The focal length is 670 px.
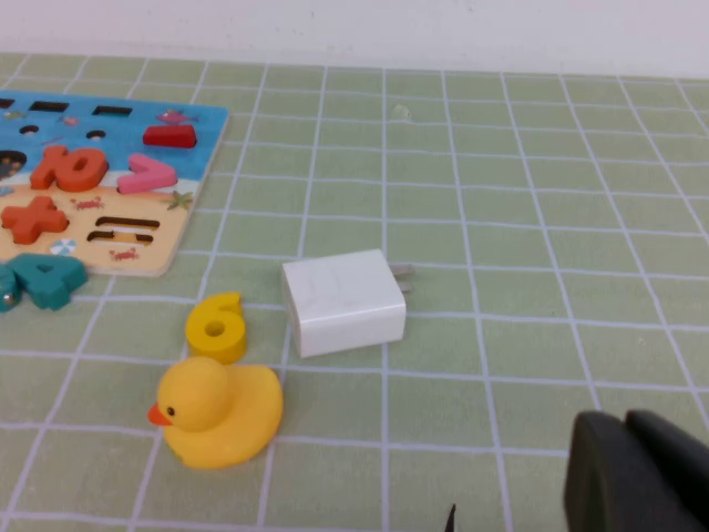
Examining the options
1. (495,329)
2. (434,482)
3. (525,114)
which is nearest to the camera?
(434,482)

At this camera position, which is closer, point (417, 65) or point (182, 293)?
point (182, 293)

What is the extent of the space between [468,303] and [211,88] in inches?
10.32

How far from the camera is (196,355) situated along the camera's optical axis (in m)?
0.310

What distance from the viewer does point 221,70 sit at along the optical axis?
50.7cm

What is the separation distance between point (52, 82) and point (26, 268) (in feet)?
0.677

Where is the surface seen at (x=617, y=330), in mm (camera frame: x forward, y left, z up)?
(337, -136, -29)

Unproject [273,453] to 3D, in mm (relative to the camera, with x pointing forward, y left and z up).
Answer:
(275, 30, -74)

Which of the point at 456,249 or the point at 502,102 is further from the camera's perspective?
the point at 502,102

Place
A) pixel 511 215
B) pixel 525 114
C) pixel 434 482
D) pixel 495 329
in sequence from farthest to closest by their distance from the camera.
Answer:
pixel 525 114 → pixel 511 215 → pixel 495 329 → pixel 434 482

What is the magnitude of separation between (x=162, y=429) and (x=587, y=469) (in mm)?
215

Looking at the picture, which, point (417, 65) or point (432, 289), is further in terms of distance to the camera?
point (417, 65)

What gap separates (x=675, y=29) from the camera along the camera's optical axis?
514 mm

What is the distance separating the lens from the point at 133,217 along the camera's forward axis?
37.2cm

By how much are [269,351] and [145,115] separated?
8.43 inches

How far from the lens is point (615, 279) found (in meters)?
0.365

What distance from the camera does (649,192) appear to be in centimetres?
42.6

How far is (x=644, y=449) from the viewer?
0.097 m

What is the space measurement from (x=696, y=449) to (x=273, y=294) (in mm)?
261

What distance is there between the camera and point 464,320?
0.336m

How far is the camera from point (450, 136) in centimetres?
46.0

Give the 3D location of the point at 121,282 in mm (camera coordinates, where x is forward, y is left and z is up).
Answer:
(341, 114, -4)

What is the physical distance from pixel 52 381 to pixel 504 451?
0.197m
